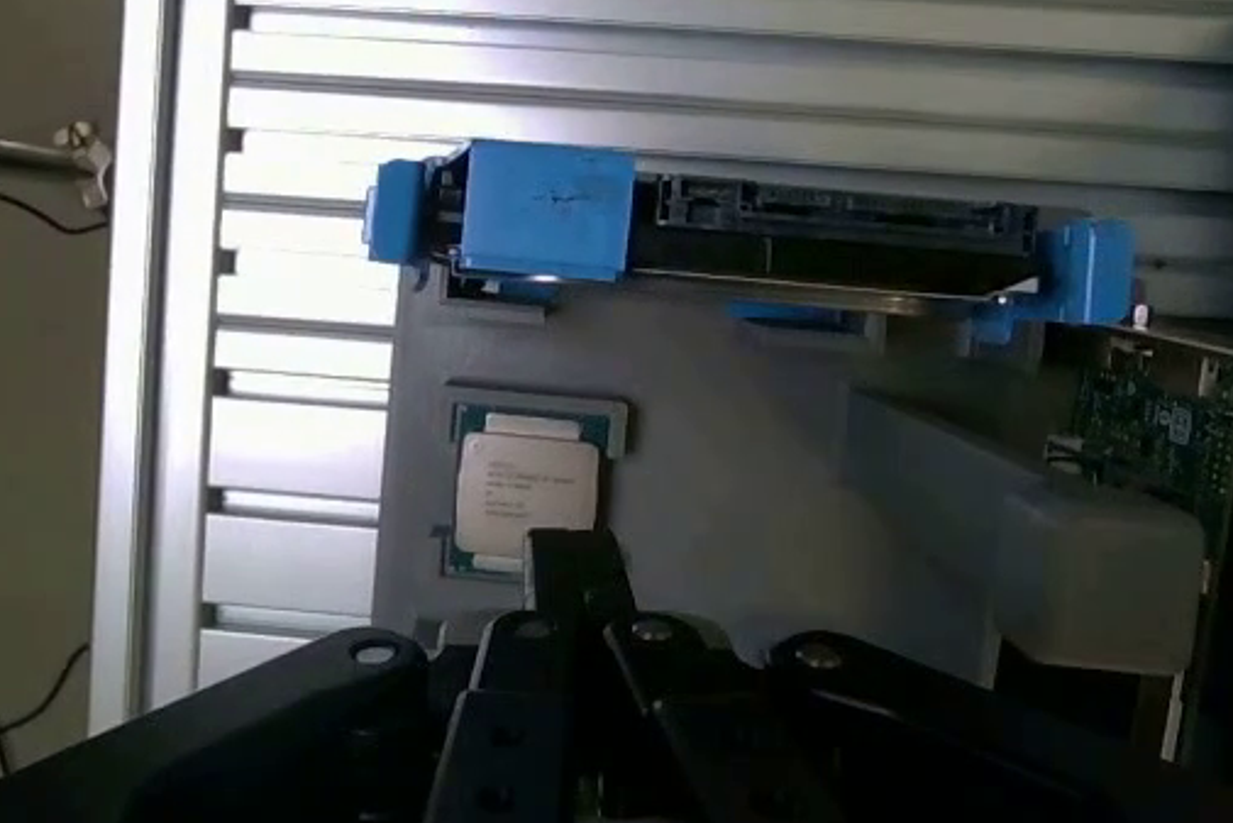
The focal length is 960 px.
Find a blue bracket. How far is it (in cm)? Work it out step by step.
Position in the image: (1090, 255)
Opposite edges: (1043, 234), (1059, 320)
Size in the image = sqrt((1059 - 1043)^2 + (320 - 234)^2) = 87 px
Actual size: about 1.4 cm
Distance = focal length * actual size / size in the image = 960 * 1.4 / 87 = 15.4 cm
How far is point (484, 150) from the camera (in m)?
0.150
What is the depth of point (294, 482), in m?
0.317
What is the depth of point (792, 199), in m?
0.152
